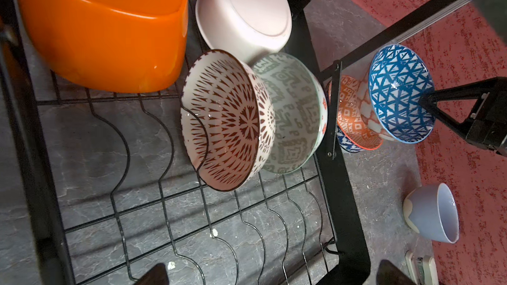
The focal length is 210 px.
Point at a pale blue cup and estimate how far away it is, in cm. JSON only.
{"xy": [429, 204], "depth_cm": 43.8}
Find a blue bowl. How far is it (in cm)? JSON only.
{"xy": [400, 79], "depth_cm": 28.9}
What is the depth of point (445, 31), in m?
0.61
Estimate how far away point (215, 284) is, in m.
0.23
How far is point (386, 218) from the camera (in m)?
0.45
